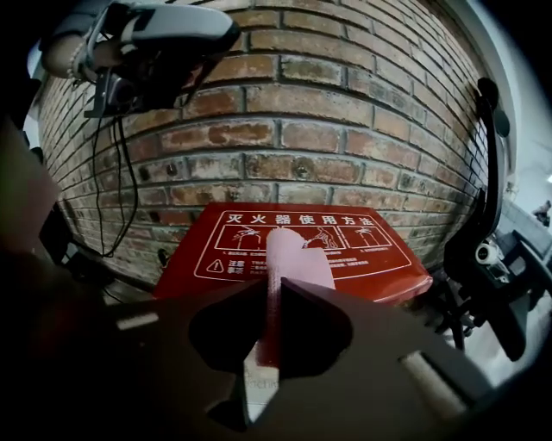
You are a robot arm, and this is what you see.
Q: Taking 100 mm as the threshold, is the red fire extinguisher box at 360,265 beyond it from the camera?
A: yes
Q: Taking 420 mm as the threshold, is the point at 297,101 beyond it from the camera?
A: no
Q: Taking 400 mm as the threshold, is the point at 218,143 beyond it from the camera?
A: no
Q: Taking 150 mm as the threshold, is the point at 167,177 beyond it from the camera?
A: yes
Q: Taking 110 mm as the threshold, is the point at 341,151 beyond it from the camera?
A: yes
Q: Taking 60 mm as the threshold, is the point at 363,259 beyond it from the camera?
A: yes
